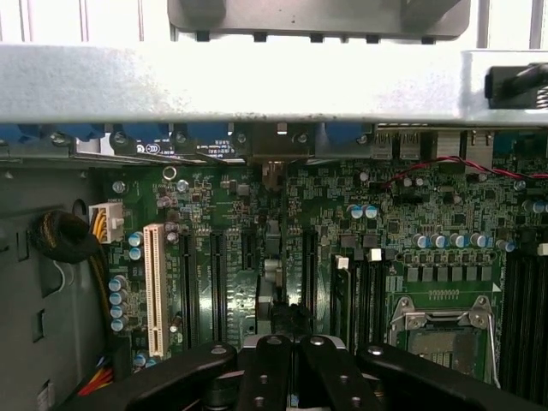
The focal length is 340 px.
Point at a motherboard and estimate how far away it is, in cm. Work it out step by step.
Position in the image: (392, 260)
Endpoints: (109, 256), (504, 272)
Apparent size = √((504 − 109)² + (272 − 256)²) = 395 px
Physical size ≈ 27.3 cm
Distance = focal length × physical size / apparent size = 340 × 27.3 / 395 = 23.5 cm
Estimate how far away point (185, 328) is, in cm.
22.9
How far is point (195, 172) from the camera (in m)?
0.222
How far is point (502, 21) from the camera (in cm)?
23.9
